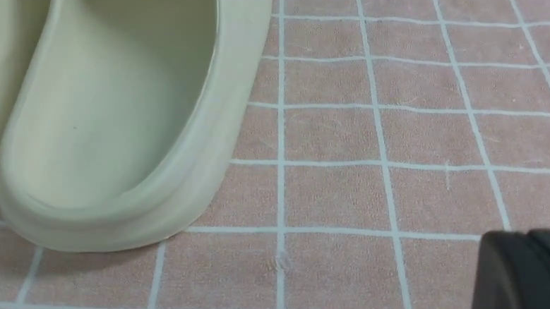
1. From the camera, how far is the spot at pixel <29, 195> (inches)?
9.8 in
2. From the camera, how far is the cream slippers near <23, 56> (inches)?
12.1 in
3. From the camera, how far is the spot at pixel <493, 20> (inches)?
15.5 in
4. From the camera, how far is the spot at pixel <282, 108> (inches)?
13.1 in
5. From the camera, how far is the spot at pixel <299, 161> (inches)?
12.0 in
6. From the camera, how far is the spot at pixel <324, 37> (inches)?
14.8 in
